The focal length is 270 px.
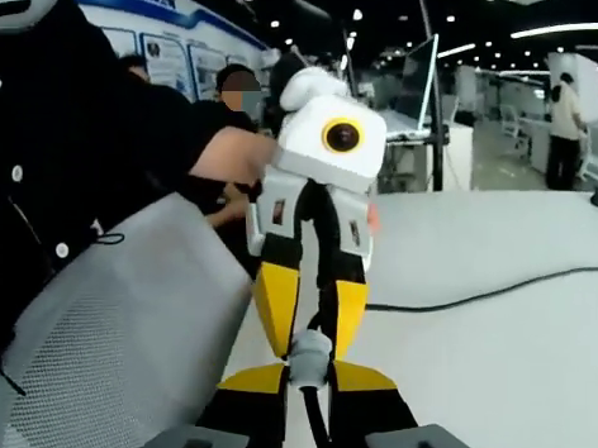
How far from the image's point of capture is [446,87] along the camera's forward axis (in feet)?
13.18

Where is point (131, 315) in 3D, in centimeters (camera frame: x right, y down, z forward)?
(-17.8, 9.5, 23.3)

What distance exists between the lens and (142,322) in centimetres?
24.0

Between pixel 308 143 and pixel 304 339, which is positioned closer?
pixel 304 339

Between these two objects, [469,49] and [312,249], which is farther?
[469,49]

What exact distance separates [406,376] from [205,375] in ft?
0.72

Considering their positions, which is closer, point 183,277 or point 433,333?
point 433,333

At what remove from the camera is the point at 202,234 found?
0.37m

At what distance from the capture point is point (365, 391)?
0.08 m

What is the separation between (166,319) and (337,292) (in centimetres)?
22.0

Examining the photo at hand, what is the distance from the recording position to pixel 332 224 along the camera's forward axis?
0.588ft

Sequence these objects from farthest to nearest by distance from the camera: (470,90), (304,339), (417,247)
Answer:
1. (470,90)
2. (417,247)
3. (304,339)

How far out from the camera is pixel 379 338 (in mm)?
265

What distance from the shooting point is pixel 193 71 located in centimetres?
196.1

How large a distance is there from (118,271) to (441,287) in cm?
39.6

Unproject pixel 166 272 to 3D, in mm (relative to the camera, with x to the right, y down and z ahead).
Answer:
(-161, 58, 297)

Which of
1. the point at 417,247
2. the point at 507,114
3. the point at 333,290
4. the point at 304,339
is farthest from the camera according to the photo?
the point at 507,114

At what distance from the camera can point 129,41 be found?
1.18 m

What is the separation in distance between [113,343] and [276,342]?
0.20 m

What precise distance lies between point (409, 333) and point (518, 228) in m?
0.36

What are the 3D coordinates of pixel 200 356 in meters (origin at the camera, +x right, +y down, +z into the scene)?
(-0.116, 0.155, 0.274)

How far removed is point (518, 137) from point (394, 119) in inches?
171.32

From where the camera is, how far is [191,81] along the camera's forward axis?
196.4 cm
